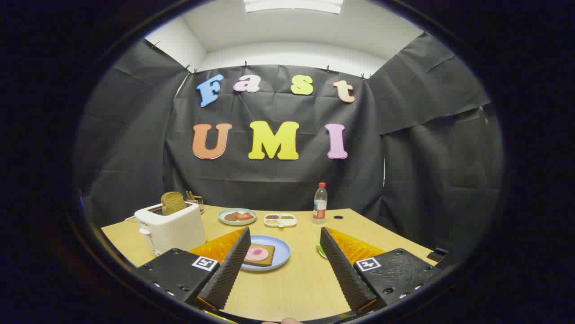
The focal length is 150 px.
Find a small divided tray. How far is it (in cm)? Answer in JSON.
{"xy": [280, 219], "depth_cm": 67.0}
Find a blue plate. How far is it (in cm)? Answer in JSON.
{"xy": [281, 254], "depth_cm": 35.7}
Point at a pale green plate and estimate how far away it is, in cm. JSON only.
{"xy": [236, 216], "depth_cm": 64.2}
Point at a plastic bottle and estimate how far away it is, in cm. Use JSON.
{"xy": [320, 203], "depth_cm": 65.6}
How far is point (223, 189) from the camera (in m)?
0.936
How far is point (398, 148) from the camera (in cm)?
86.3
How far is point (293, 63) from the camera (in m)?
1.032
